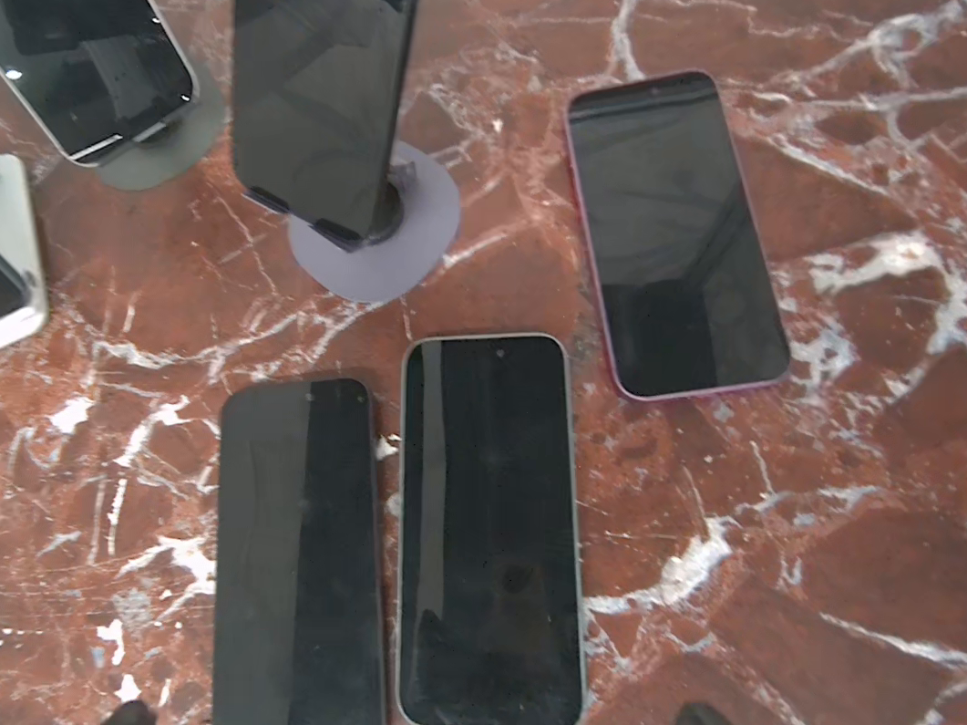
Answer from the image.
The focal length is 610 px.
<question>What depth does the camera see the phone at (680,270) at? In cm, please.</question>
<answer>27.0 cm</answer>
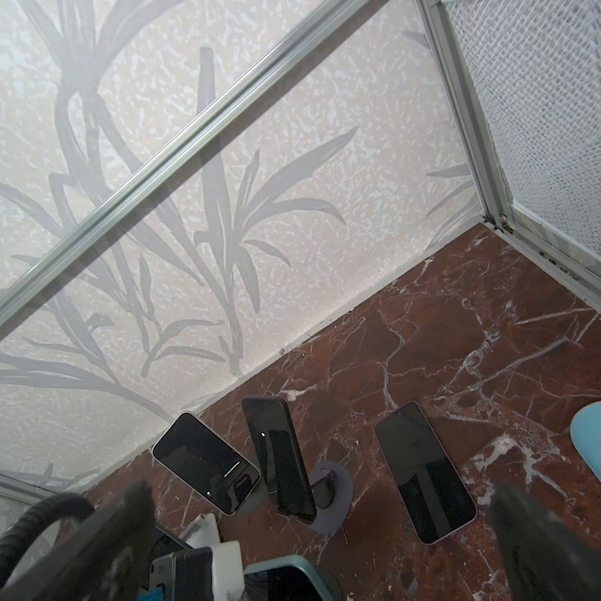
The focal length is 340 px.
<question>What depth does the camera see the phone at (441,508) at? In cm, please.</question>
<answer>37.2 cm</answer>
